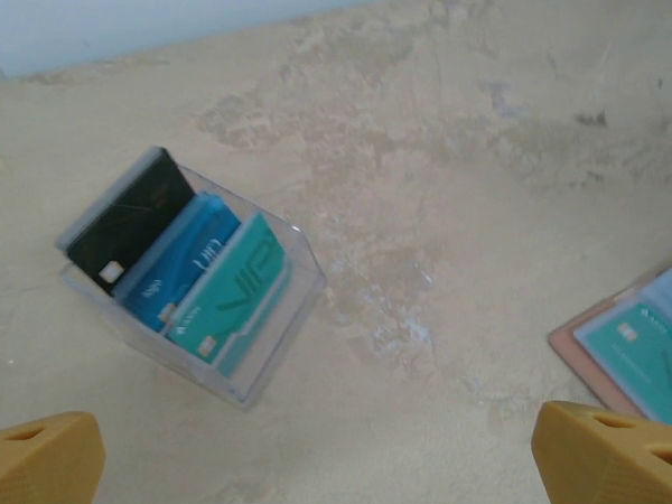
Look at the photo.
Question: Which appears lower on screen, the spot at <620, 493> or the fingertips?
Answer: The spot at <620, 493>

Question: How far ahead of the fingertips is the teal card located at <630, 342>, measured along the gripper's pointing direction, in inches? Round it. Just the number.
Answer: 6

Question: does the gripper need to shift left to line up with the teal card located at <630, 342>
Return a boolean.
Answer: False

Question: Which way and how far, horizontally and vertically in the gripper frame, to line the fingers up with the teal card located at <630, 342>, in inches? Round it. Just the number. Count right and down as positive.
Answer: [8, 4]

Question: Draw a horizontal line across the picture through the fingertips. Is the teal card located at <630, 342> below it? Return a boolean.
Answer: False

